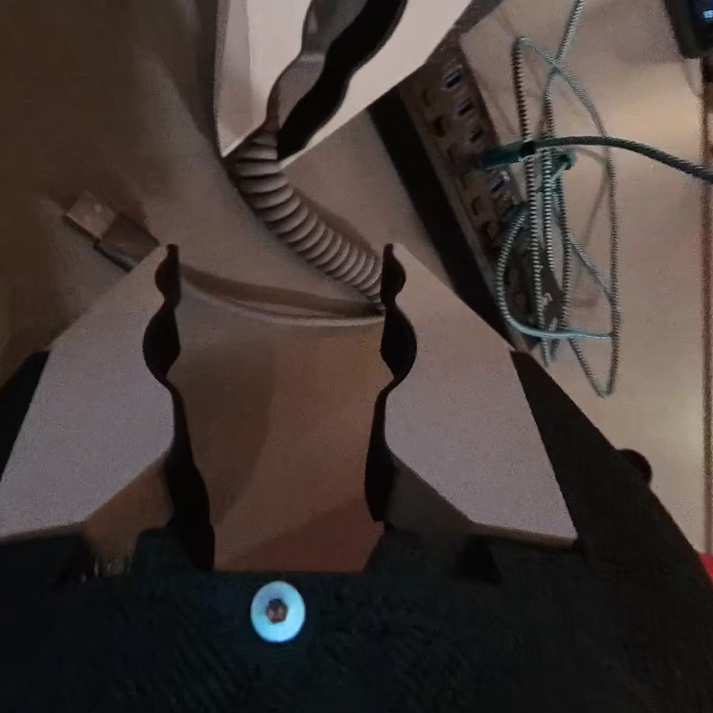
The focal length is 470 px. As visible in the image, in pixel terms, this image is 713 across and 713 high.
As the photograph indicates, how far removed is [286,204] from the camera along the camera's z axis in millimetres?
165

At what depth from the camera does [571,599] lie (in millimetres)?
64

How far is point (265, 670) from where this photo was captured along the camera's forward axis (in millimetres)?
50

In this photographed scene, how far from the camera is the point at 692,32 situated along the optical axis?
395mm

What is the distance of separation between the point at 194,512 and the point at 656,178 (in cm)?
42.5

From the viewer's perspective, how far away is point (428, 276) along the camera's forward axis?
11.7cm

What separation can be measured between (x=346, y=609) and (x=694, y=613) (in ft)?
0.133

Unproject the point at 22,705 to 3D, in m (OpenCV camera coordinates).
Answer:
(-0.032, 0.032, 0.044)

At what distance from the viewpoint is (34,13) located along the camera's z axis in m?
0.112

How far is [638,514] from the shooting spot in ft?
0.244

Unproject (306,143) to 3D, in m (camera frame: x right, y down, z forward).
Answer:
(-0.018, -0.074, 0.150)

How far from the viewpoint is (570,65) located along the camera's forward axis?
30.6 cm

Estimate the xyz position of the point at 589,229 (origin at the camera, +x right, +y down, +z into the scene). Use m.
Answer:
(0.154, -0.092, 0.339)

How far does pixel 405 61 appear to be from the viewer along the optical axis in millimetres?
135
